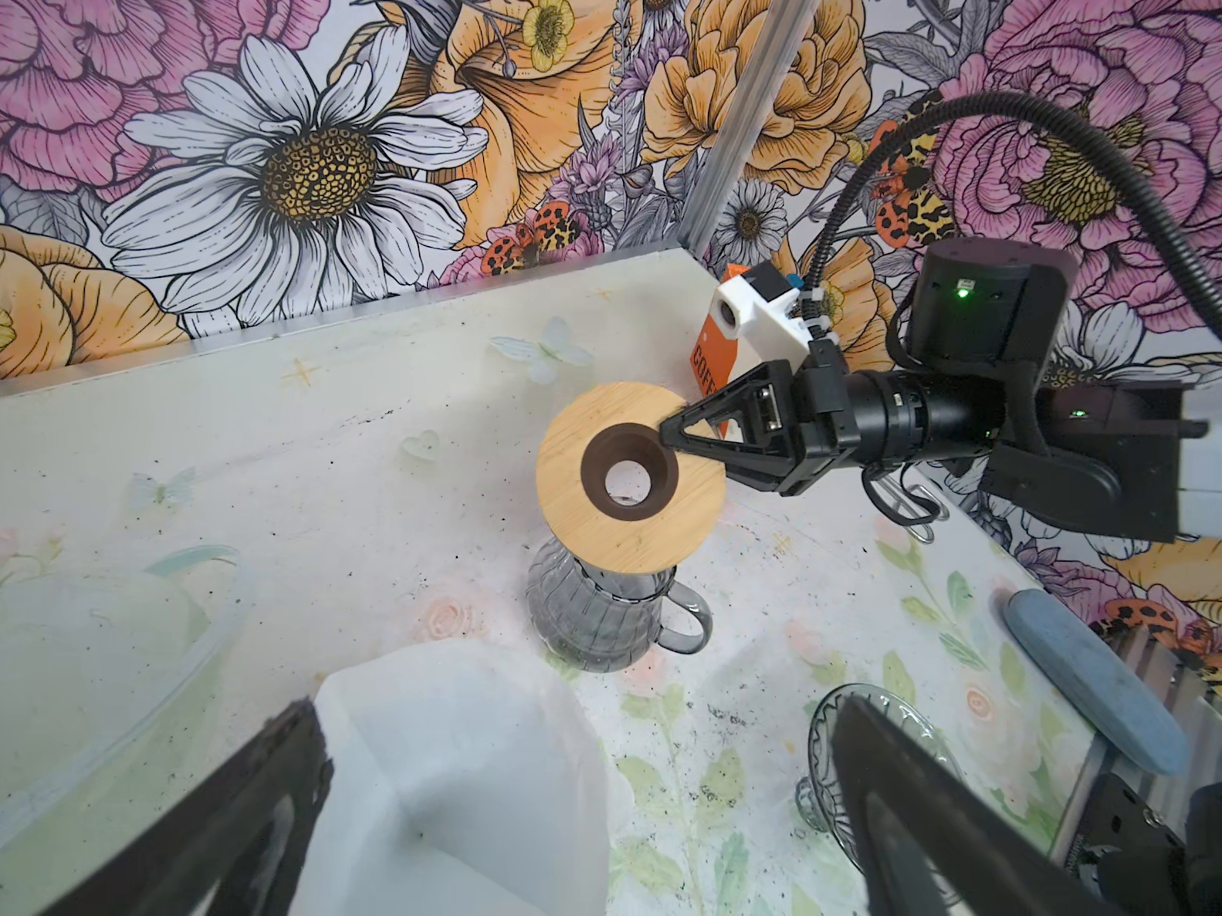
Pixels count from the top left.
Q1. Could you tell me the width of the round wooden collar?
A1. 9.1 cm

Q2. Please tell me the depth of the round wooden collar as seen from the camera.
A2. 31.1 cm

